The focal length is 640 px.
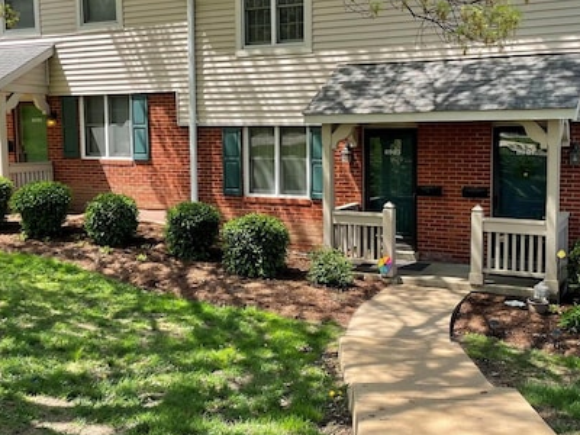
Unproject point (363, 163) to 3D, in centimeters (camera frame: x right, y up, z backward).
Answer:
(131, 97, -1124)

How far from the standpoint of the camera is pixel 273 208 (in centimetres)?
1202

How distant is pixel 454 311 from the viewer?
8.20 meters

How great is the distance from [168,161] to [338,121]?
4.60 m

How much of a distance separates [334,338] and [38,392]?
3.16 m

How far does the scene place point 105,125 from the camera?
13667 mm

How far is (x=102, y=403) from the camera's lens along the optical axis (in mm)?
5251

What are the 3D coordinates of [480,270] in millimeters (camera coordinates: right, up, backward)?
(2736, -758, -9027)

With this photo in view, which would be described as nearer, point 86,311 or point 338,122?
point 86,311

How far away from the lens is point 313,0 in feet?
36.9

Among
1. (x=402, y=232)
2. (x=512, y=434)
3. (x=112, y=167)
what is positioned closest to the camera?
(x=512, y=434)

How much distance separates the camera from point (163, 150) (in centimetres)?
1299

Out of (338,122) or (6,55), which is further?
(6,55)

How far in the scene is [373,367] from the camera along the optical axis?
241 inches

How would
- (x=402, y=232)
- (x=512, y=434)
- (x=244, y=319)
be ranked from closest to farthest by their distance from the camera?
(x=512, y=434), (x=244, y=319), (x=402, y=232)

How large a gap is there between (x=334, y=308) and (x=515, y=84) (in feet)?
13.5

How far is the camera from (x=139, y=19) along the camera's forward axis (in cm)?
1288

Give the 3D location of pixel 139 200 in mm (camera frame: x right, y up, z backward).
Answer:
(-3083, 350, -13278)

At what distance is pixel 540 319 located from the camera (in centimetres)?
793

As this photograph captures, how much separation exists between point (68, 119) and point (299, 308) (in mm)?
8071

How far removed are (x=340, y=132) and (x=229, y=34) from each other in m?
3.57

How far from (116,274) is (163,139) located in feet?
13.4

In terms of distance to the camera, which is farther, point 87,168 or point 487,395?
point 87,168
